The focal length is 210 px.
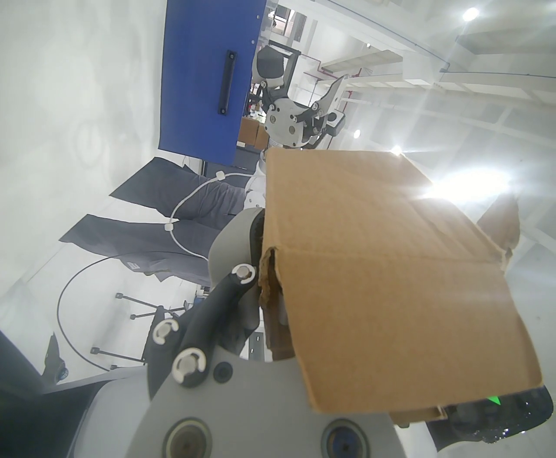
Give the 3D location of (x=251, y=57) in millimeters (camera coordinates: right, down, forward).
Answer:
(-44, -407, 480)

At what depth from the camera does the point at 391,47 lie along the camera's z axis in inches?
173.11

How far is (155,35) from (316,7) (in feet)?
19.42

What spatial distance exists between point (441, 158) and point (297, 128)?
6006 mm

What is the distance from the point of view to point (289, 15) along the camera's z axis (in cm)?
522.4

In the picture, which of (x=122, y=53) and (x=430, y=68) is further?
(x=430, y=68)

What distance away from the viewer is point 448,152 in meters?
4.50

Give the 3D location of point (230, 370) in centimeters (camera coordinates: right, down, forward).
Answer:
(-1.2, 4.2, 6.1)

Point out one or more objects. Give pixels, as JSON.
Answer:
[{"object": "carton", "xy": [381, 282]}]

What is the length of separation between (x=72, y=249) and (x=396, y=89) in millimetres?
7695

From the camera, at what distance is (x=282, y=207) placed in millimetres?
91

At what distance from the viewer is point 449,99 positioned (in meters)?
4.51

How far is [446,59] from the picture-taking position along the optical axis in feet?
13.96

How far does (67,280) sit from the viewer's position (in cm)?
119.4

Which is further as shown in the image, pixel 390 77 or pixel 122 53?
pixel 390 77

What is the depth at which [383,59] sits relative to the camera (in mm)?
5229

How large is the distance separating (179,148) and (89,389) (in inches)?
22.70

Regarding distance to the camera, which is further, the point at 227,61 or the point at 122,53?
the point at 227,61
